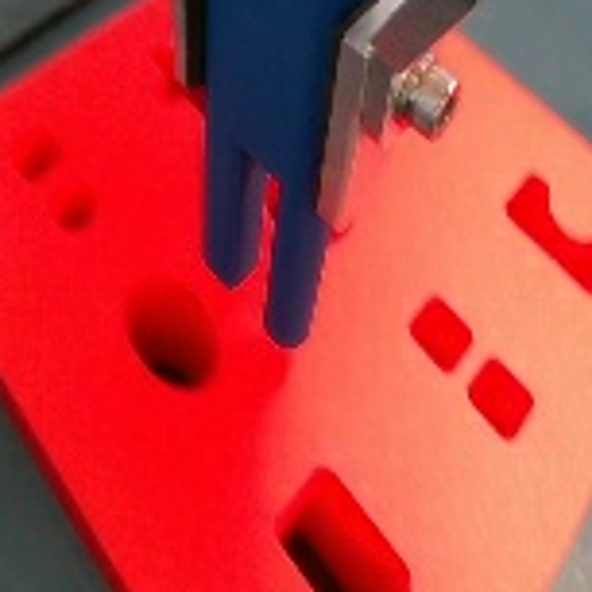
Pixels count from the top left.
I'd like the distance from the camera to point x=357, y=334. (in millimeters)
About 213mm.
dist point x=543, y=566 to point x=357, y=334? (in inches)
Straight line: 3.0in.
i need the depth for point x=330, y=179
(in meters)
Its depth is about 0.129m.
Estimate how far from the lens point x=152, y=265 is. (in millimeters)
Approximately 210mm.
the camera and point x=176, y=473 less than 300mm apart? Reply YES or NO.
YES
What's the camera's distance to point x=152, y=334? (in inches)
Roughly 9.0in.
